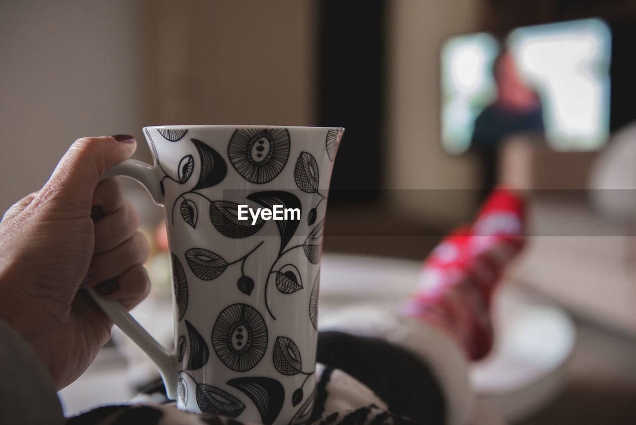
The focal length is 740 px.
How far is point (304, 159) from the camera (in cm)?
34.4
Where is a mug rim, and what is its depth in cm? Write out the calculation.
Pixel: (235, 126)
Edge pixels: (143, 127), (344, 127)
Span in pixels = 344 - 143 = 201 px
Real span ≈ 8.9 cm
Depth = focal length × real span / span in pixels = 740 × 8.9 / 201 = 32.8 cm
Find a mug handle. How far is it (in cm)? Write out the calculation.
Pixel: (117, 308)
Edge pixels: (128, 159), (168, 397)
Span in pixels = √((168 - 128)² + (397 - 159)²) = 241 px
Real span ≈ 11.8 cm
Depth = focal length × real span / span in pixels = 740 × 11.8 / 241 = 36.2 cm
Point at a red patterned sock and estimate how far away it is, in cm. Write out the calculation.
Pixel: (470, 273)
Edge pixels: (444, 329), (509, 190)
Span in pixels = √((509 - 444)² + (329 - 190)²) = 153 px
Real span ≈ 17.6 cm
Depth = focal length × real span / span in pixels = 740 × 17.6 / 153 = 85.1 cm
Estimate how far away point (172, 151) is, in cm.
34.5
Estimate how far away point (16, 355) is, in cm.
31.2
